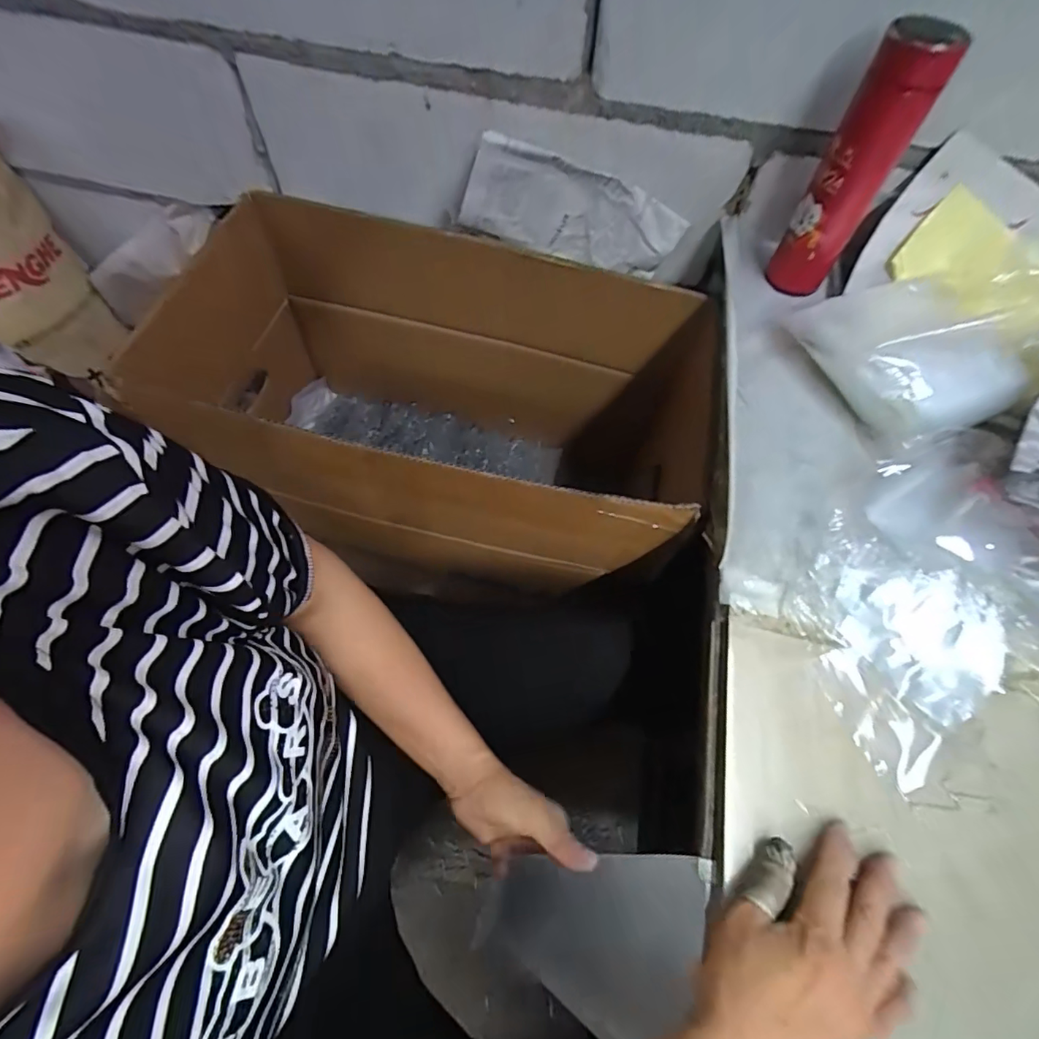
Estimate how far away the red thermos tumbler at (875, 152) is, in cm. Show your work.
Endpoints: (940, 17), (774, 289)
Actual span ≈ 31.2 cm
Span in the image = √((940 - 774)² + (289 - 17)²) = 319 px
Focal length ≈ 510 px
Depth = focal length × actual span / span in the image = 510 × 31.2 / 319 = 49.9 cm
